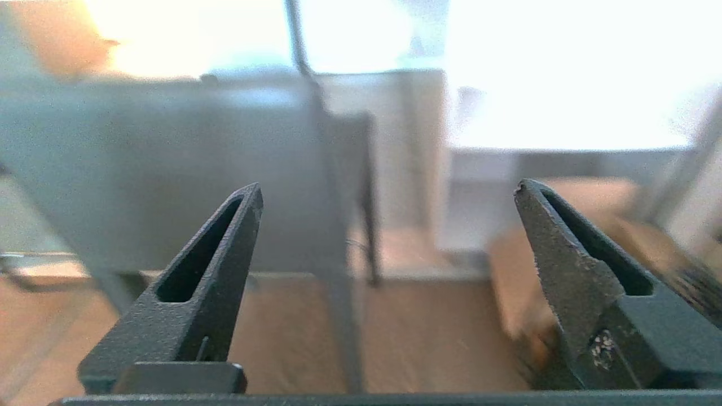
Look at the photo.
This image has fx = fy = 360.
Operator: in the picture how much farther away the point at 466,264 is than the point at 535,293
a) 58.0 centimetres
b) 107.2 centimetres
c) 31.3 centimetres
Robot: c
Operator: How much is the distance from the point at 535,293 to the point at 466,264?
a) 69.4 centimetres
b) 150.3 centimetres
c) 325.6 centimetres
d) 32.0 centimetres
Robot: d
